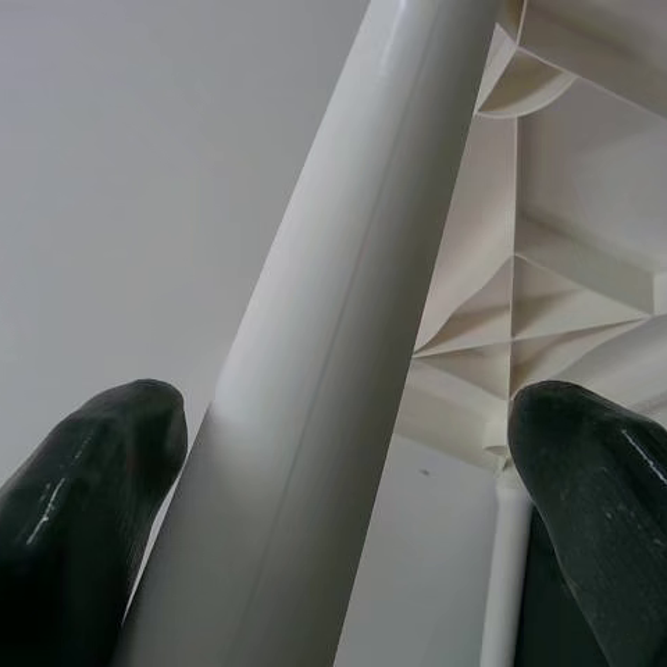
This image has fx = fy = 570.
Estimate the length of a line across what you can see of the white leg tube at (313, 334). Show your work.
True span ≈ 2.9 cm
Edges: (245, 316), (409, 359)
Apparent span = √((409 − 245)² + (359 − 316)²) = 170 px
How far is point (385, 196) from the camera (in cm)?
10.3
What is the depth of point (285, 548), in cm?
7.4
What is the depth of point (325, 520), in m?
0.08
